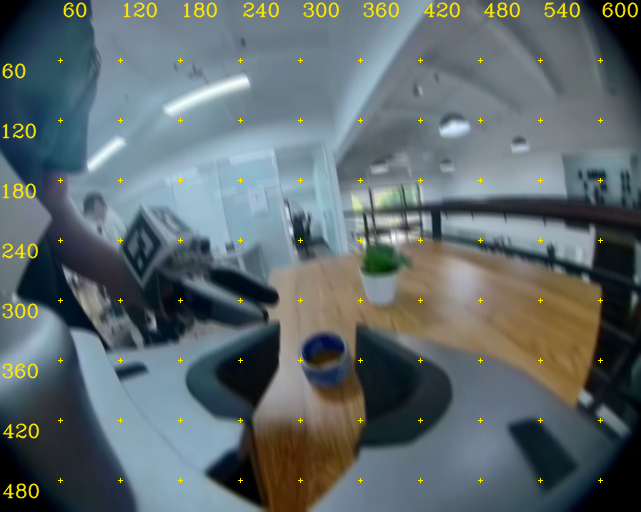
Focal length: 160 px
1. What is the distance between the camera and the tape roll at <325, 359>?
28 cm
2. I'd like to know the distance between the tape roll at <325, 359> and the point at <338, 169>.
533 cm
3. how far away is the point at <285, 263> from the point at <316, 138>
240 cm
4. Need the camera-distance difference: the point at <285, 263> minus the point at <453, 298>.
267 cm
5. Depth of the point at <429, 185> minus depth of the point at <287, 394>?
551 cm
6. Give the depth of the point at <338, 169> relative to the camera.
470 cm
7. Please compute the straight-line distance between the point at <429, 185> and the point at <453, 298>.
750 cm
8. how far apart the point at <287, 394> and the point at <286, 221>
284 cm
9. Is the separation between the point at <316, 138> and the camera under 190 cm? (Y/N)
N
